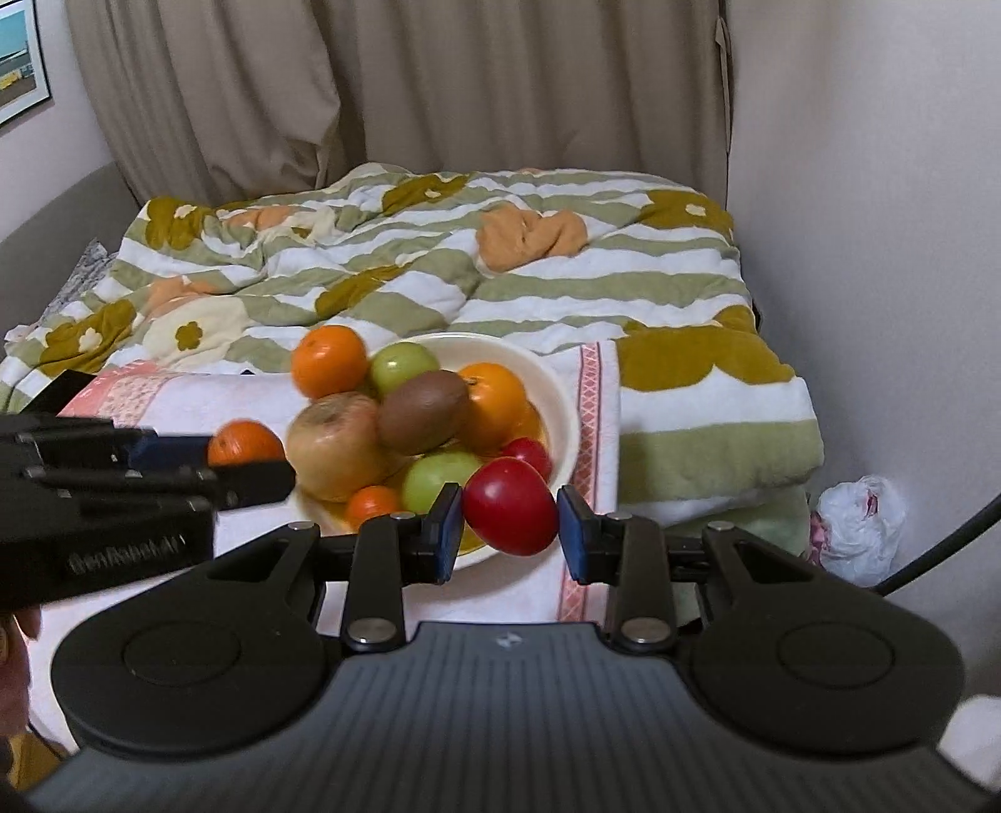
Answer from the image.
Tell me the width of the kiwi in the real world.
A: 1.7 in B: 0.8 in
A
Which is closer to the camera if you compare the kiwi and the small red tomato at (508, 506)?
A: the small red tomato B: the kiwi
A
